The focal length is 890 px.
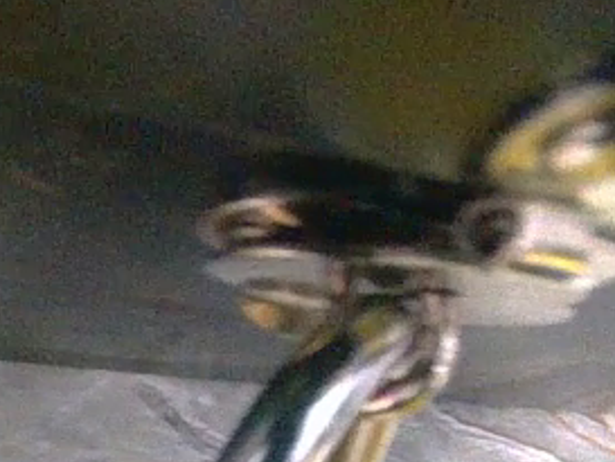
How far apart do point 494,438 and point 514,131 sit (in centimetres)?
9.3

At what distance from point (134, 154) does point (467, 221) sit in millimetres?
19

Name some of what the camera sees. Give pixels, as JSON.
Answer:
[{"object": "metal hasp", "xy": [519, 294]}]

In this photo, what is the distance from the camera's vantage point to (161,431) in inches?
4.01

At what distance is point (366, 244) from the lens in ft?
0.177

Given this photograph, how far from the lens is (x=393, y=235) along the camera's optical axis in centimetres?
5.3

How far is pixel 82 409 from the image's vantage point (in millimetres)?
97

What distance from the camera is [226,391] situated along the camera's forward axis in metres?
0.109

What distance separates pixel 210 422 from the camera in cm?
10.6

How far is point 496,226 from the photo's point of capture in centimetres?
5.2

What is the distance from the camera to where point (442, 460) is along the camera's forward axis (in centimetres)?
12.5

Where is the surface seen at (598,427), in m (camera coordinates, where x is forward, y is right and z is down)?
(0.144, 0.046, 0.031)

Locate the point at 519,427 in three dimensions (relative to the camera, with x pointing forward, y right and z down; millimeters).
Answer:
(135, 31, 29)
